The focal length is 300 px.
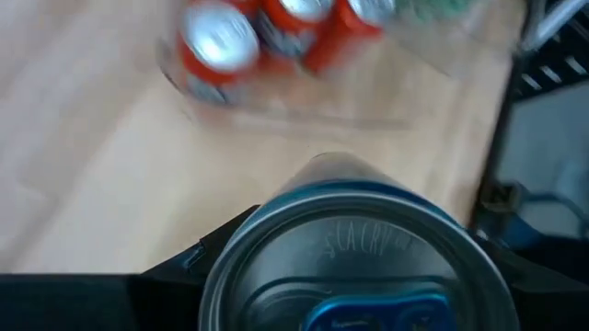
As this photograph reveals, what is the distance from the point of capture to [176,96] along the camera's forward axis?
0.335 meters

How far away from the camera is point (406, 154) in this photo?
0.438 metres

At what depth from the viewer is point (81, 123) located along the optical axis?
0.300m

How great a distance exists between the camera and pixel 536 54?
69.1cm

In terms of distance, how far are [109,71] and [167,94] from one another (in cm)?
6.2

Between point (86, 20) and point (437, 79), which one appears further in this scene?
point (437, 79)

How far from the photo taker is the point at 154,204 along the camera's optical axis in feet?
1.030

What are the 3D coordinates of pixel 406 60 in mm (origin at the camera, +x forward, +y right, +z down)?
(463, 171, -170)

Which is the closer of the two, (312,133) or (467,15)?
(312,133)

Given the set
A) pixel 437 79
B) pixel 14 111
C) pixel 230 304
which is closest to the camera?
pixel 230 304

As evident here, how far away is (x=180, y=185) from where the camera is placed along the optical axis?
12.81 inches

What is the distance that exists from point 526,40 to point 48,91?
0.771 metres

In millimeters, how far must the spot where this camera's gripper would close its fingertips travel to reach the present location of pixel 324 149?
288

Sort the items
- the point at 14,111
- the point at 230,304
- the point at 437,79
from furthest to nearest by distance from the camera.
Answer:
the point at 437,79 > the point at 14,111 > the point at 230,304

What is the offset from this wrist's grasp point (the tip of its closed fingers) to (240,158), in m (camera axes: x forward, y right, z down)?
(0.243, -0.077, -0.031)

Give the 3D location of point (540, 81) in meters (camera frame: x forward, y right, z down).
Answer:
(0.749, 0.620, -0.222)

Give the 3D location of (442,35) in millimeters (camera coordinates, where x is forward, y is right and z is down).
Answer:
(497, 244, -225)

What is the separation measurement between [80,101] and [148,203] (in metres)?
0.125

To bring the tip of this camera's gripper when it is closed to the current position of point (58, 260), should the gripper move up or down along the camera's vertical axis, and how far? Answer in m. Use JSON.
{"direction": "down", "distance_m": 0.068}

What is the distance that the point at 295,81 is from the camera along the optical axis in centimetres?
38.9

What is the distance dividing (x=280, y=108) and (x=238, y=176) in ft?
0.331

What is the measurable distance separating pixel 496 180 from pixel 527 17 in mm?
369

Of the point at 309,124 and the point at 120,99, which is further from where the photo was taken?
the point at 309,124

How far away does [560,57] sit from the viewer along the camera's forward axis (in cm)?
67.4

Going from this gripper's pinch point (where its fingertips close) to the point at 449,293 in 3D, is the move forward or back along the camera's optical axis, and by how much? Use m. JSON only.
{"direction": "back", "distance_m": 0.040}

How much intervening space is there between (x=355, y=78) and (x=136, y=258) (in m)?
0.354

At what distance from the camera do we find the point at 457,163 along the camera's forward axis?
0.469 metres
